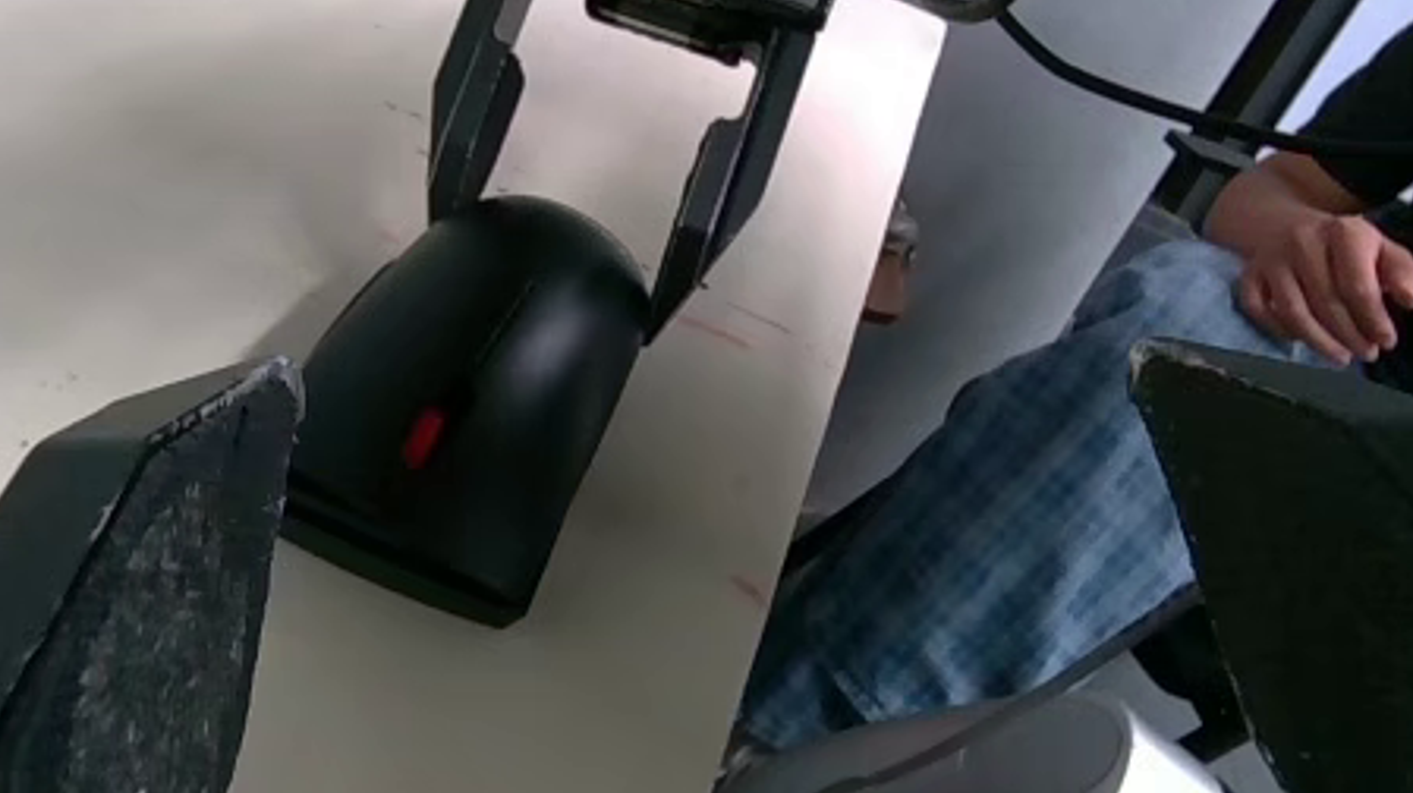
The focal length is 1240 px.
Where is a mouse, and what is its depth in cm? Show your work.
Position in the image: (464, 385)
Edges: (329, 332), (597, 449)
Size in the image = sqrt((597 - 329)**2 + (449 - 332)**2) = 292 px
Real size ~ 6.0 cm
Depth = focal length * real size / size in the image = 1240 * 6.0 / 292 = 25.5 cm
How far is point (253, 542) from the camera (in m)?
0.091
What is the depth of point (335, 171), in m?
0.334
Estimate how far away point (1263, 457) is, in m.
0.084
